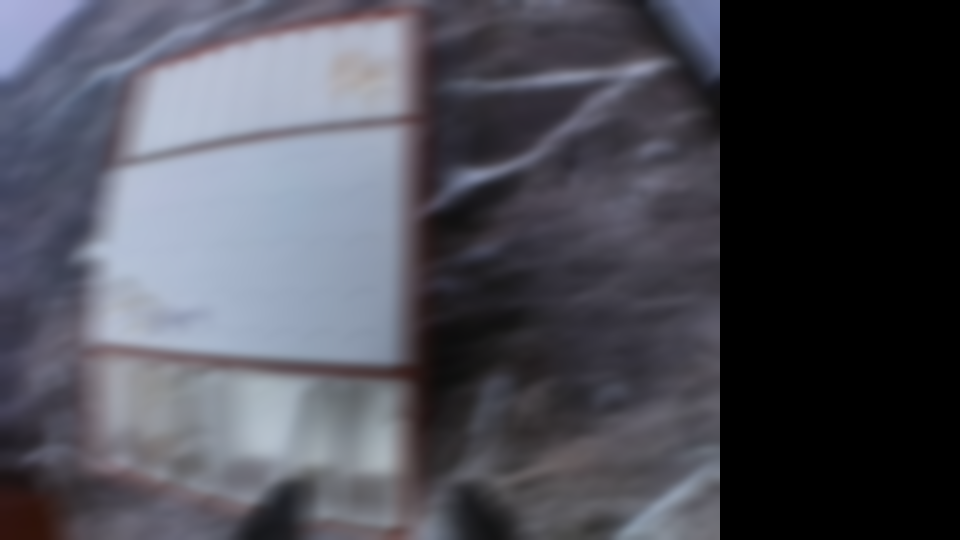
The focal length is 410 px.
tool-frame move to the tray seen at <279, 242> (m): left: 0.036, up: 0.040, forward: 0.078
